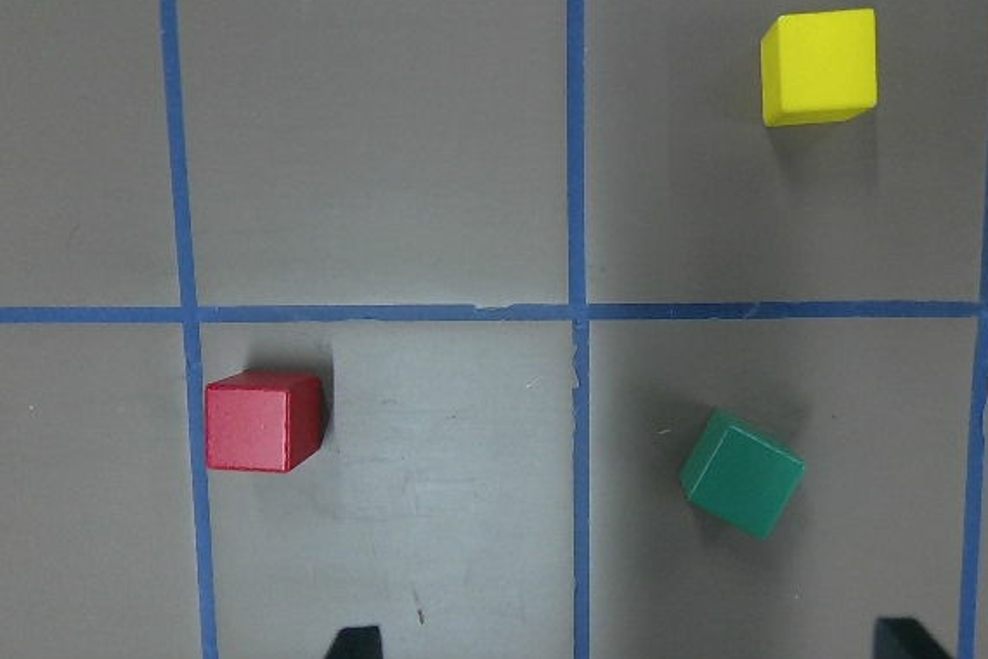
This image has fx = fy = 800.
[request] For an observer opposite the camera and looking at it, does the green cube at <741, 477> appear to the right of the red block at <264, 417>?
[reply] No.
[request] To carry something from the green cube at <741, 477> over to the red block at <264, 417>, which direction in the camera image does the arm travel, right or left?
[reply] Left.
